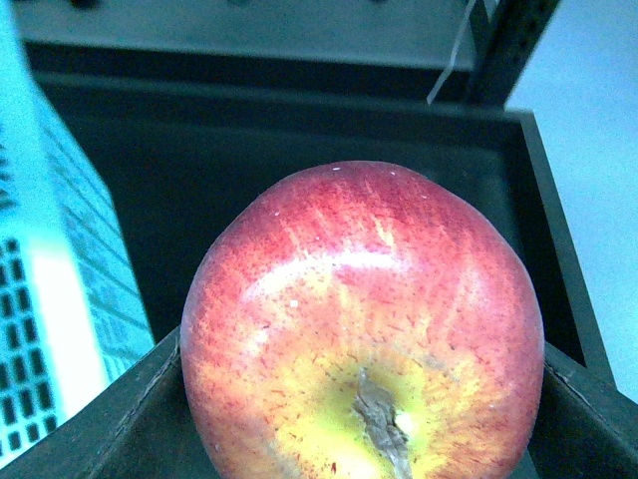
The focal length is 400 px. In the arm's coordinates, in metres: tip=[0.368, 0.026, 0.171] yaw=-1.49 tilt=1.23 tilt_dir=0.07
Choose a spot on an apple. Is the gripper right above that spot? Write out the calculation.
Apple: at (364, 298)
Where the gripper would land: (350, 333)
Error right in the image ≈ -0.003 m
Error up in the image ≈ -0.016 m, ignoring height (the point only appears above the landing spot because of the viewpoint)
Image right, in the arm's axes = (cos(yaw), sin(yaw)) = (cos(-1.49), sin(-1.49)) = (0.081, -0.997)
Image up, in the arm's axes = (-sin(yaw), cos(yaw)) = (0.997, 0.081)
Move = error right · image right + error up · image up = -0.003 · (0.081, -0.997) + (-0.016) · (0.997, 0.081) = (-0.016, 0.002) m
New position = tip + move = (0.368, 0.026) + (-0.016, 0.002) = (0.352, 0.028) m
Distance to move = √((-0.016)² + 0.002²) = 0.016 m
Lined up (within 0.02 m)? 0.016 < 0.02, so yes
